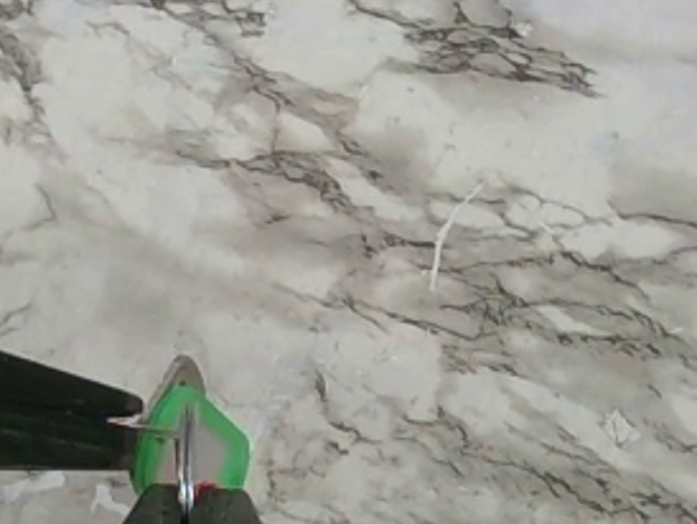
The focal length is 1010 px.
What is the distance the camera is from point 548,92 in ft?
1.17

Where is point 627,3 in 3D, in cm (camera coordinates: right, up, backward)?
(9.4, 8.7, -36.8)

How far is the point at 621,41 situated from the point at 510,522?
6.72 inches

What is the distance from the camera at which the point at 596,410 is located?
0.994 ft

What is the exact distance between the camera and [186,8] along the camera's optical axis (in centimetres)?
39.5

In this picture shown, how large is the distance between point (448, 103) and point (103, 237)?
0.13 metres

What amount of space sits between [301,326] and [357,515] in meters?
0.07

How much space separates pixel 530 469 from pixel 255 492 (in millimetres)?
83

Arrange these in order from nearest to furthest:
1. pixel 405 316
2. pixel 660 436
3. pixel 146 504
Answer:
pixel 146 504, pixel 660 436, pixel 405 316

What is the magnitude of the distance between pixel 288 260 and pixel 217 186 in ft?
0.13

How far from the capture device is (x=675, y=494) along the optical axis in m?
0.29

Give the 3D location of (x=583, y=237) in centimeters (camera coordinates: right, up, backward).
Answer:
(7.4, 0.7, -33.0)

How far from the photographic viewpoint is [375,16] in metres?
0.38

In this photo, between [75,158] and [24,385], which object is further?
[75,158]

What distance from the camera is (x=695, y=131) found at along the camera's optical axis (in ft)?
1.12

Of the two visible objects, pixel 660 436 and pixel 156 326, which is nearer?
pixel 660 436

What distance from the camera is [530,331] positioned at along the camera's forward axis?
0.32 m

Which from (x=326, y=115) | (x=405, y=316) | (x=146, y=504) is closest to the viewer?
(x=146, y=504)

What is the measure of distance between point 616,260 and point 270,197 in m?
0.12

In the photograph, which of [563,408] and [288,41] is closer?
[563,408]

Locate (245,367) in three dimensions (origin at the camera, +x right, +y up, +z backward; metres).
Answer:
(-0.034, -0.034, -0.324)

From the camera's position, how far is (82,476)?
313 millimetres

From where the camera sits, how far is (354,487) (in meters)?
0.30
